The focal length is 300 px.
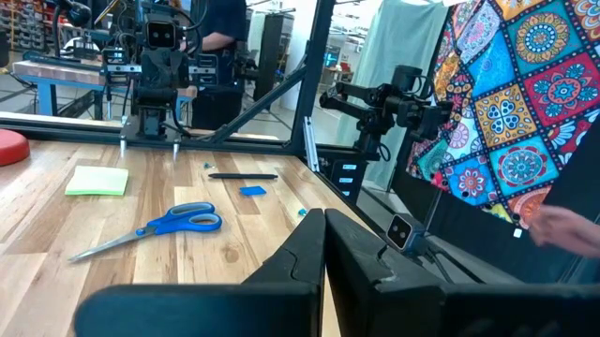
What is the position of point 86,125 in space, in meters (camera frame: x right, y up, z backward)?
(-0.493, 0.104, -0.689)

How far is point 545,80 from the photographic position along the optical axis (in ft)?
5.265

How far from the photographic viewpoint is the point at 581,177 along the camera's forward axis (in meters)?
1.466

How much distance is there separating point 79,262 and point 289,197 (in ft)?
1.136

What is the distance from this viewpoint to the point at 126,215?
43.0 centimetres

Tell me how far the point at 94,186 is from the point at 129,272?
0.210 meters

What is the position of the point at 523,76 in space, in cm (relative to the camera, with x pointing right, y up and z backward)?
(125.6, 53.9, -170.3)

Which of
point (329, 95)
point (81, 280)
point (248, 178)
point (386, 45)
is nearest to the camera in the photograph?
point (81, 280)

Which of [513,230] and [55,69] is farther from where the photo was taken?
[513,230]

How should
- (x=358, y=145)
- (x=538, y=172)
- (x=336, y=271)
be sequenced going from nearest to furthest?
(x=336, y=271) → (x=358, y=145) → (x=538, y=172)

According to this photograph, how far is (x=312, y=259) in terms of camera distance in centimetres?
6.8

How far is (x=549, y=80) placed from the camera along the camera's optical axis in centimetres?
158.2

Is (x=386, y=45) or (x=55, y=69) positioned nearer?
(x=55, y=69)

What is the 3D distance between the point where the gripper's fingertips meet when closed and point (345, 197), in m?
0.536

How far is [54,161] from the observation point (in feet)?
1.755

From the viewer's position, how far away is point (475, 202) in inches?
78.51

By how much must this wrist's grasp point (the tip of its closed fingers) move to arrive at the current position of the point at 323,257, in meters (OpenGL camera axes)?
(-0.005, -0.002, 0.035)

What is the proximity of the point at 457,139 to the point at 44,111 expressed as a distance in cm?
242.2

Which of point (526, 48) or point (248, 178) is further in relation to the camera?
point (526, 48)

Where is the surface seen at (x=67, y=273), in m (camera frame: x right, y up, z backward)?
(-0.246, -0.108, -0.316)

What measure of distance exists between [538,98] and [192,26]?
1834 mm

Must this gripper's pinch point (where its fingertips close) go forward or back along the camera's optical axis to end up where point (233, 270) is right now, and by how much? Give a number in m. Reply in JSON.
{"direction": "forward", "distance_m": 0.262}

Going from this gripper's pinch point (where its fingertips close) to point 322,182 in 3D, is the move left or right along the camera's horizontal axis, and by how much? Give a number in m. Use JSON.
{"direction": "right", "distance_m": 0.038}

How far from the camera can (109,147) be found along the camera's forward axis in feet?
2.104

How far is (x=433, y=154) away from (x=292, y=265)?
2472 mm

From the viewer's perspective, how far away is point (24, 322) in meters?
0.260

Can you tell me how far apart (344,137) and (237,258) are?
3.212 metres
